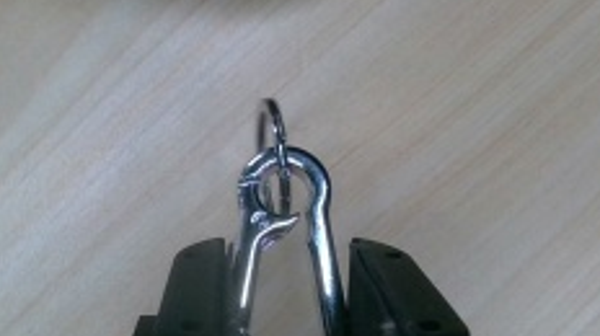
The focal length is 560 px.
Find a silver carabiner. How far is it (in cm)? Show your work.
Location: (265, 228)
Edges: (234, 272), (337, 272)
Size in pixels = 337 − 234 = 103 px
True size ≈ 1.9 cm
Depth = focal length × true size / size in pixels = 560 × 1.9 / 103 = 10.3 cm
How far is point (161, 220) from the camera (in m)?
0.149
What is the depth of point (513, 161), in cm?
15.9
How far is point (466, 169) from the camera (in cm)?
15.8
